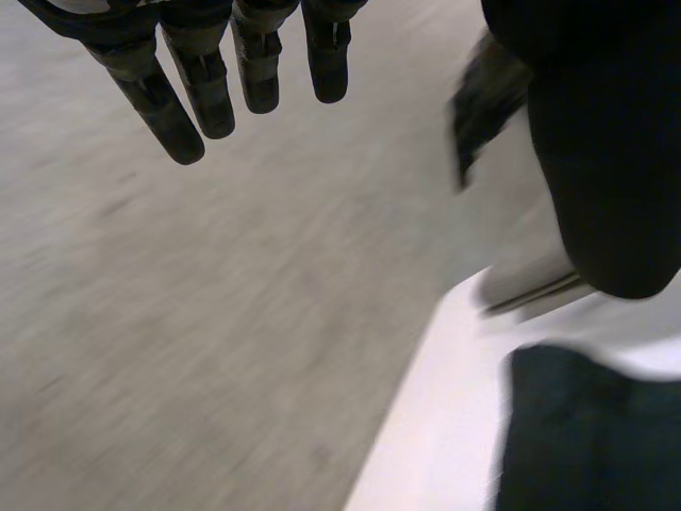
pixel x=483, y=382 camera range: 55 cm.
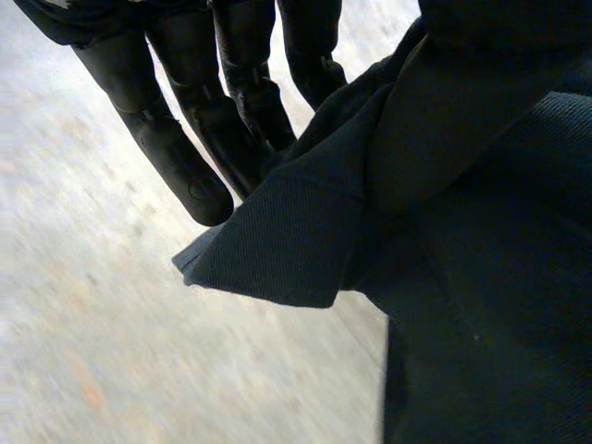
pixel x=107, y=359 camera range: 51 cm.
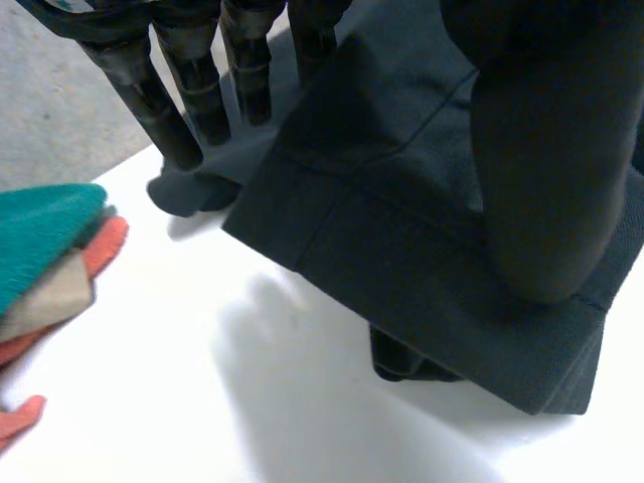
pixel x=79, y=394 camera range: 23 cm.
